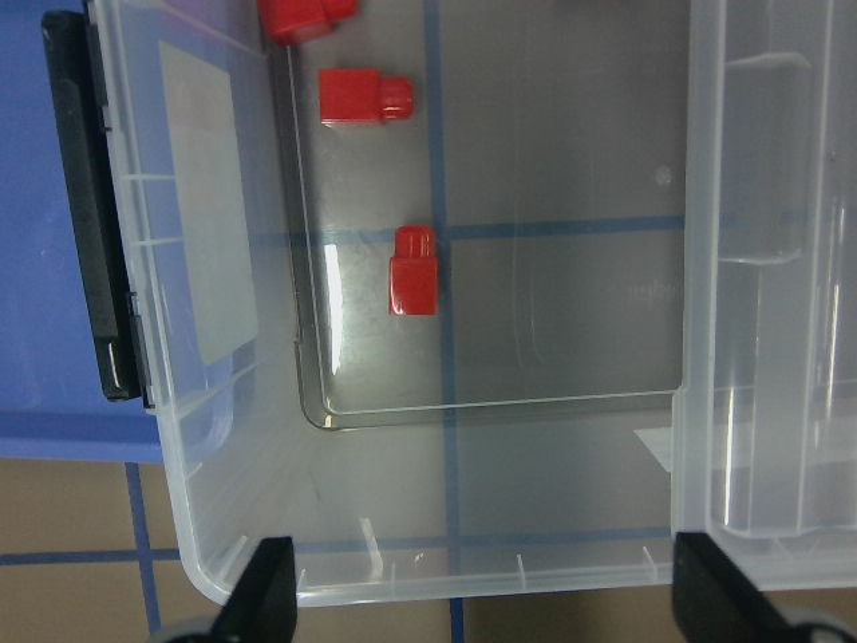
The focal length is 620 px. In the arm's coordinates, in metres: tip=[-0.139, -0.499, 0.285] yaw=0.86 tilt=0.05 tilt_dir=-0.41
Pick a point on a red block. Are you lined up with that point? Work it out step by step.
Red block: at (415, 261)
Where the gripper would land: (446, 340)
Gap right in the picture ≈ -0.020 m
Gap up in the picture ≈ 0.059 m
Picture right, in the arm's axes = (cos(yaw), sin(yaw)) = (cos(0.86), sin(0.86)) = (0.652, 0.758)
Picture up, in the arm's axes = (-sin(yaw), cos(yaw)) = (-0.758, 0.652)
Move = gap right × picture right + gap up × picture up = -0.020 × (0.652, 0.758) + 0.059 × (-0.758, 0.652) = (-0.058, 0.023) m
Target = tip + move = (-0.139, -0.499) + (-0.058, 0.023) = (-0.197, -0.476) m
Length of the move = √((-0.058)² + 0.023²) = 0.062 m
Lined up (within 0.02 m)? 0.062 ≥ 0.02, so no
